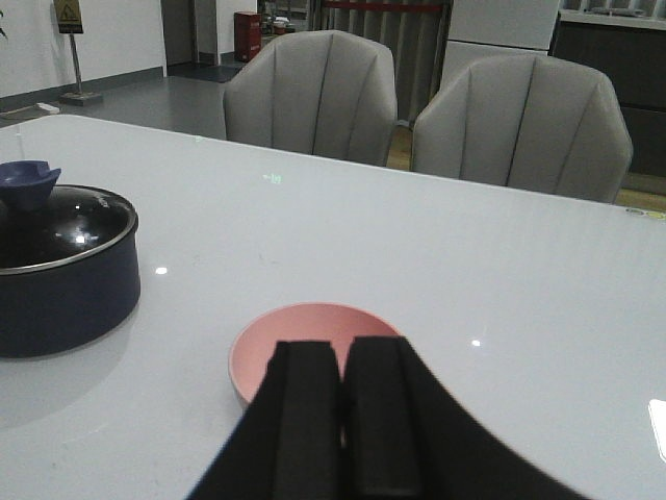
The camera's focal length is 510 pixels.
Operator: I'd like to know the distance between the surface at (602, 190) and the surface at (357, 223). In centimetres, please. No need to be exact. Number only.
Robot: 69
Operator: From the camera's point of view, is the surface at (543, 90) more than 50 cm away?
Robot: Yep.
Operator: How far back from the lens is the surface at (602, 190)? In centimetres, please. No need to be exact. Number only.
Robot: 112
